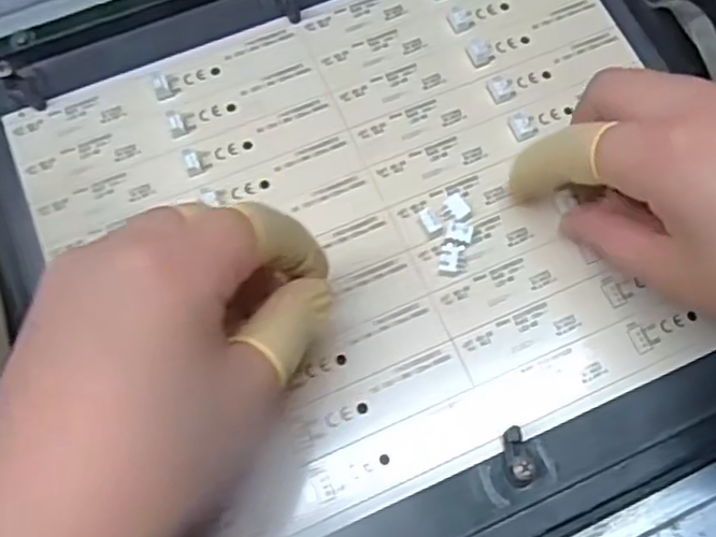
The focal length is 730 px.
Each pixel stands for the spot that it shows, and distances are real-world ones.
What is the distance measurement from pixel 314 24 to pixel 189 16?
0.055 meters

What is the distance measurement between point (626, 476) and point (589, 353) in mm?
46

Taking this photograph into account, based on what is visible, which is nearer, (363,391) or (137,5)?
(363,391)

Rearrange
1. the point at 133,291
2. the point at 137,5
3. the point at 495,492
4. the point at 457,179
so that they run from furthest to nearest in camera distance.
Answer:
1. the point at 137,5
2. the point at 457,179
3. the point at 495,492
4. the point at 133,291

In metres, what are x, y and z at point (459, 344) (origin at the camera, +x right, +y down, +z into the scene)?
(0.039, 0.029, 0.273)

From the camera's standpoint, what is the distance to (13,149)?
1.019 feet

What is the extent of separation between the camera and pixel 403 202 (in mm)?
294

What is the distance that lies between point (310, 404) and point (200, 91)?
0.142 meters

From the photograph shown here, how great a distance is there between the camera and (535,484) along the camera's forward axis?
0.253 metres

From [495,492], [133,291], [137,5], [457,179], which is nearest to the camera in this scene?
[133,291]

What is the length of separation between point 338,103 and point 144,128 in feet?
0.265

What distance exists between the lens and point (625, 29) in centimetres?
31.8

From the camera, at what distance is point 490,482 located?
25.4cm

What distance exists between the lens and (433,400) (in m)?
0.267

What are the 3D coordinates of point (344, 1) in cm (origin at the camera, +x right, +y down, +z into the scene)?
(-0.6, -12.0, 32.9)

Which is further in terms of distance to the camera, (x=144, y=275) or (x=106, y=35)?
(x=106, y=35)

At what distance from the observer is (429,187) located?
0.295m

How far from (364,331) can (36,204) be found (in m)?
0.141

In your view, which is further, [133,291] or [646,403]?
[646,403]

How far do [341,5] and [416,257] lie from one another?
0.125m

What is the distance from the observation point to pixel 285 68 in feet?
1.047

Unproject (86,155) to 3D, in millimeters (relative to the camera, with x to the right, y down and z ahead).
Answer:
(-110, -46, 307)

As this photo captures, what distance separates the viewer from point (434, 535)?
251 mm
